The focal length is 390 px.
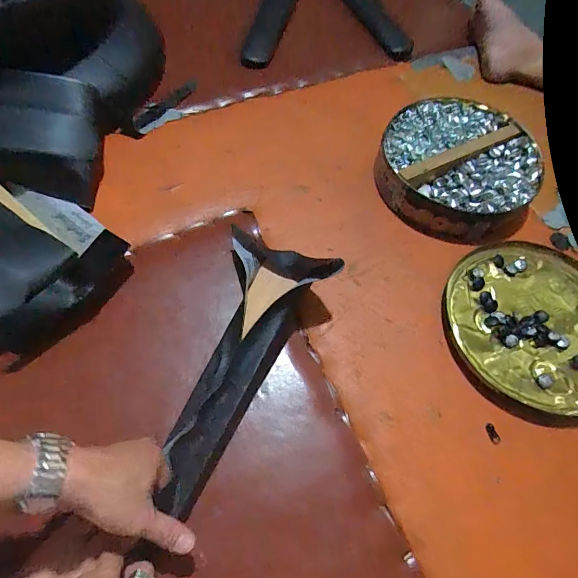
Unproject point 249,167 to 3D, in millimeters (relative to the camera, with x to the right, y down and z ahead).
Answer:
(-69, -210, 670)

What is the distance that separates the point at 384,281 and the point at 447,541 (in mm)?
335

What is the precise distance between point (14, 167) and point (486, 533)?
81.9cm

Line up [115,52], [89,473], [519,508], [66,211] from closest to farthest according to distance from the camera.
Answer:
1. [89,473]
2. [519,508]
3. [66,211]
4. [115,52]

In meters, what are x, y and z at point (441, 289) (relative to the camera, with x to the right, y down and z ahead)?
(0.225, 0.001, 0.575)

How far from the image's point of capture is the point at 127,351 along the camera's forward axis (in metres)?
0.53

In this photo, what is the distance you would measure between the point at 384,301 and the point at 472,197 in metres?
0.22

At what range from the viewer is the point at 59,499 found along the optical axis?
11.86 inches

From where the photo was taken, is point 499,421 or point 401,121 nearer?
point 499,421

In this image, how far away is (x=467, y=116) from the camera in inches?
26.45

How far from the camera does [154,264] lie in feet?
1.95

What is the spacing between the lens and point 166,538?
0.36 m

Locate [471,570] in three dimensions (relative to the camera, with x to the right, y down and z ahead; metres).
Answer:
(0.205, 0.316, 0.437)

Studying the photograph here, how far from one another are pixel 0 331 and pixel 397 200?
0.58 metres

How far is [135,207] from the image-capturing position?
66.6 centimetres

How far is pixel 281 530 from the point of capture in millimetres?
448

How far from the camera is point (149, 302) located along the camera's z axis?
567 mm

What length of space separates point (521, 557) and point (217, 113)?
2.660 ft

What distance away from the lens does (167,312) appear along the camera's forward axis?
22.07 inches

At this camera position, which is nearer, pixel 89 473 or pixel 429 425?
pixel 89 473

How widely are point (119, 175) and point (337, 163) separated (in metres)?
0.36

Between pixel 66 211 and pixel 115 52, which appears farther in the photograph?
pixel 115 52

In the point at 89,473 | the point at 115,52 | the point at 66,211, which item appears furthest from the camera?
the point at 115,52
